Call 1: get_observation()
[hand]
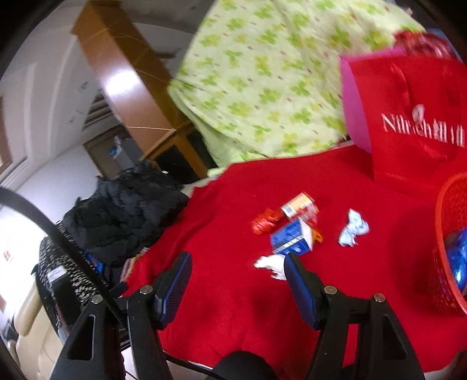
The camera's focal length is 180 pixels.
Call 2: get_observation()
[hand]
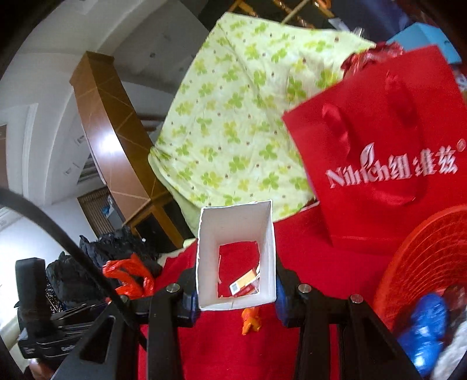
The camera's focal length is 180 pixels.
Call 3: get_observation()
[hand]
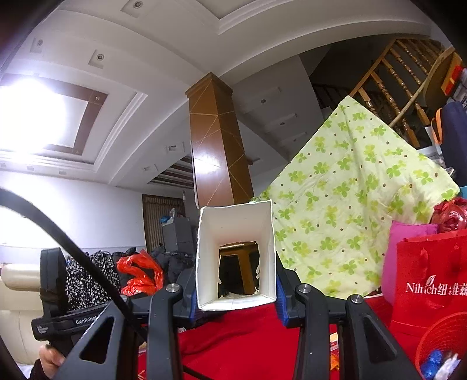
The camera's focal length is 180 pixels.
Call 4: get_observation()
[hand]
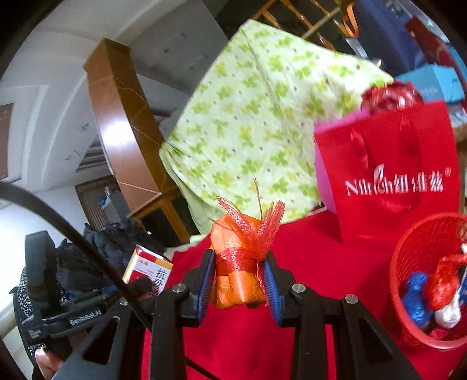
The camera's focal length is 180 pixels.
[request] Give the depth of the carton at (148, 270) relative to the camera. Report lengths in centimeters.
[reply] 19
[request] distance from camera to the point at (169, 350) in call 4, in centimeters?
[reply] 4
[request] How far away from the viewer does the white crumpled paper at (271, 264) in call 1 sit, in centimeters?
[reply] 37
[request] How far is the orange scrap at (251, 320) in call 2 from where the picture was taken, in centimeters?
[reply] 31
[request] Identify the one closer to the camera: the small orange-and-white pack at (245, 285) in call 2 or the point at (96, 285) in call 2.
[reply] small orange-and-white pack at (245, 285) in call 2
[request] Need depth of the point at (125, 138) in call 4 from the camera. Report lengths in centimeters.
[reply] 112
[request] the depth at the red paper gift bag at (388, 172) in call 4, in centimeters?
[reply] 28
